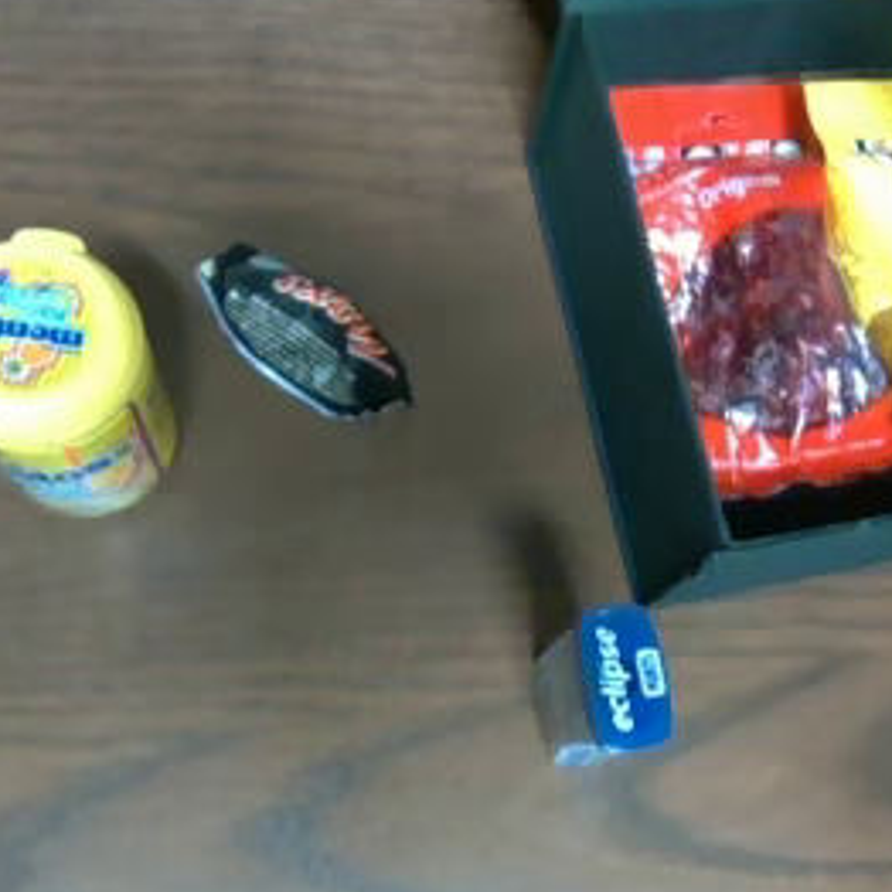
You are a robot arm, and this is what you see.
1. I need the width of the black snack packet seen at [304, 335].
About 3.7 cm.
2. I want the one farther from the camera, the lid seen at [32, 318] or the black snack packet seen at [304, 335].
The black snack packet.
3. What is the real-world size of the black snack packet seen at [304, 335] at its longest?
About 7.9 cm.
